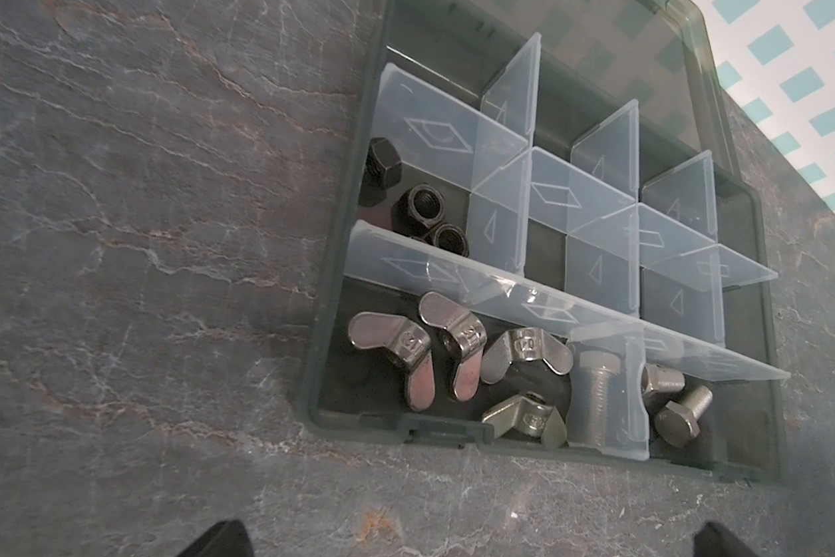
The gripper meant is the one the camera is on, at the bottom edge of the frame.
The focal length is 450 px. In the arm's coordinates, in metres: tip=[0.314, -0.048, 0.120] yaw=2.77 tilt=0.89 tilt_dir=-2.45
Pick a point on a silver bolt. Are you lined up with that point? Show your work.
Silver bolt: at (676, 420)
Spot straight below the gripper: (321, 493)
Error right in the picture ~ 0.210 m
Error up in the picture ~ 0.028 m
Picture right, in the arm's axes = (cos(yaw), sin(yaw)) = (cos(2.77), sin(2.77)) = (-0.932, 0.363)
Picture up, in the arm's axes = (-sin(yaw), cos(yaw)) = (-0.363, -0.932)
Move = error right * picture right + error up * picture up = 0.210 * (-0.932, 0.363) + 0.028 * (-0.363, -0.932) = (-0.206, 0.050) m
Target = tip + move = (0.314, -0.048) + (-0.206, 0.050) = (0.108, 0.002) m
Length of the move = sqrt((-0.206)**2 + 0.050**2) = 0.212 m
Lined up (within 0.02 m)? 0.212 >= 0.02, so no
